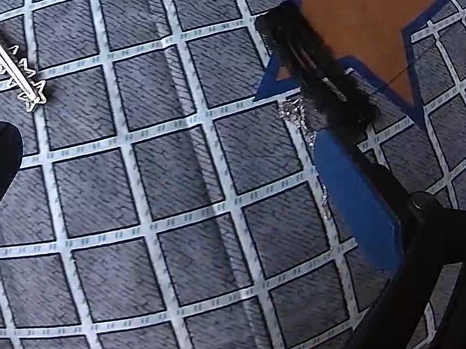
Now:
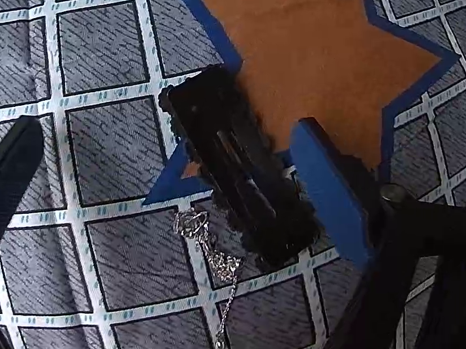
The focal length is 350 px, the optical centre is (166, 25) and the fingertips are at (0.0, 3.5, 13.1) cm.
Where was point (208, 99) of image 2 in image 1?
[288, 22]
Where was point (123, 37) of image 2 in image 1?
out of view
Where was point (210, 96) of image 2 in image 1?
[289, 20]
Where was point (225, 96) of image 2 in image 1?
[297, 22]
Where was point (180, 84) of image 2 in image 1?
[268, 12]
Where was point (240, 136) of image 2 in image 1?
[312, 49]
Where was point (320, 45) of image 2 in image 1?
out of view
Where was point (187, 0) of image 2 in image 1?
out of view
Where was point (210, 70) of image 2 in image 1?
[283, 6]
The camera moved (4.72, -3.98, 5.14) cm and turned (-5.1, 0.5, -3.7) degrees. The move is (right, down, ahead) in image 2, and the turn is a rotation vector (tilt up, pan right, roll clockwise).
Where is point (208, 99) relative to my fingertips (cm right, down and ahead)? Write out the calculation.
Match in image 1: (288, 22)
Lens distortion: small
Corrected for the turn = (288, 22) rotated by (5.1, -0.5, 3.7) degrees = (286, -1)
Parallax in y = -1 - 99 = -100 px
Pixels from centre = -1 - 25 = -26 px
Depth = (focal length × move down - pixels from centre × move ahead) / parallax = (350 × (-3.98) - (-26) × 5.14) / (-100) = (-1393 - (-133.64)) / (-100) = -1259.36 / (-100) = 12.6 cm
Right of the camera = (x - centre x) × depth / focal length = (208 - 166) × 12.6 / 350 = 1.5 cm
Down from the camera = (y - centre y) × depth / focal length = (99 - 25) × 12.6 / 350 = 2.7 cm
Offset = (right, down, depth) - fingertips = (1.5, 2.7, 12.6) - (0.0, 3.5, 13.1) = (1.5, -0.8, -0.5) cm
Between the fingers? yes
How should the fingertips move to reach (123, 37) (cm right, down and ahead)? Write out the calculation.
Match in image 1: out of view, so can't triangulate
Estimated depth ≈ 14.1 cm
Right of the camera = (x - centre x) × depth / focal length = (123 - 166) × 14.1 / 350 = -1.7 cm
Down from the camera = (y - centre y) × depth / focal length = (37 - 25) × 14.1 / 350 = 0.5 cm
Offset = (right, down, depth) - fingertips = (-1.7, 0.5, 14.1) - (0.0, 3.5, 13.1) = (-1.7, -3.0, 1.0) cm
Between the fingers? no
